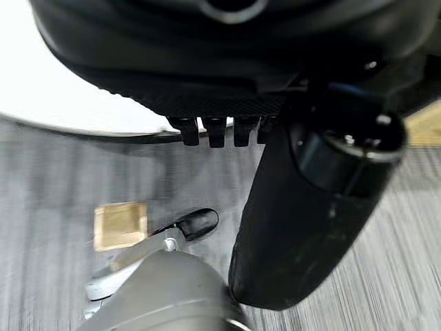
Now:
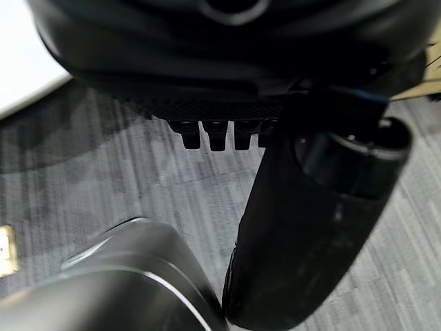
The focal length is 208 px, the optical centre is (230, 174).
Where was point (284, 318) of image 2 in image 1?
on the gripper
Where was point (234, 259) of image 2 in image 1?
on the gripper
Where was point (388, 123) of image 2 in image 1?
on the gripper
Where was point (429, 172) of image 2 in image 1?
out of view
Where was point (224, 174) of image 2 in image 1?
hidden
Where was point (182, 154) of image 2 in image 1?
hidden
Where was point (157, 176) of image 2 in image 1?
hidden
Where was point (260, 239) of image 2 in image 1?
on the gripper
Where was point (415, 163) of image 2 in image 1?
out of view
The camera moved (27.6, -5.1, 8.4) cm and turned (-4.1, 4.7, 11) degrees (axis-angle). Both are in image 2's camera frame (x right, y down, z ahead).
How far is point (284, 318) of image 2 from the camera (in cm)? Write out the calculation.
In image 1: it moves with the camera, so can't triangulate
Estimated depth ≈ 7.7 cm
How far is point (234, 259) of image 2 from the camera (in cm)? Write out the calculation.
In image 1: it moves with the camera, so can't triangulate
Estimated depth ≈ 8.2 cm
